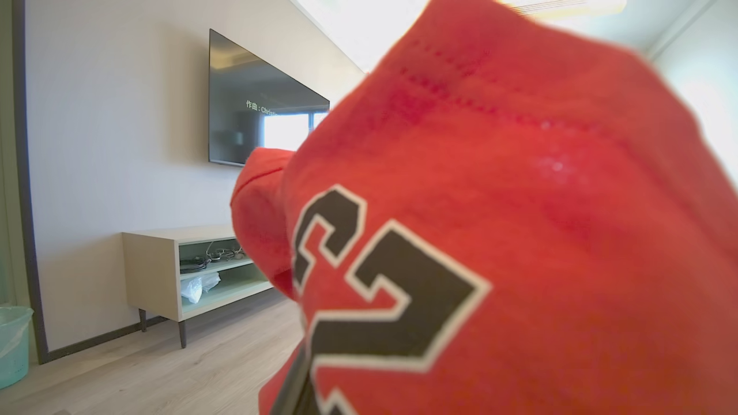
[request] What's the as-the-crow-flies distance from the surface at (x=108, y=41) to the surface at (x=128, y=256)?
[reply] 3.1 feet
[request] Of the two, the surface at (x=128, y=256) and the surface at (x=187, y=108), which is closest to the camera?
[reply] the surface at (x=128, y=256)
[request] Kindly provide the distance between the surface at (x=128, y=71) and the surface at (x=187, y=108).
[reply] 0.9 feet
[request] distance camera the surface at (x=108, y=41)
[reply] 3.8 feet
[request] What's the camera depth reading for the surface at (x=108, y=212)?
[reply] 3.9 feet
[request] is the surface at (x=168, y=249) further away than 1.8 feet from cam
(yes/no)
[reply] yes
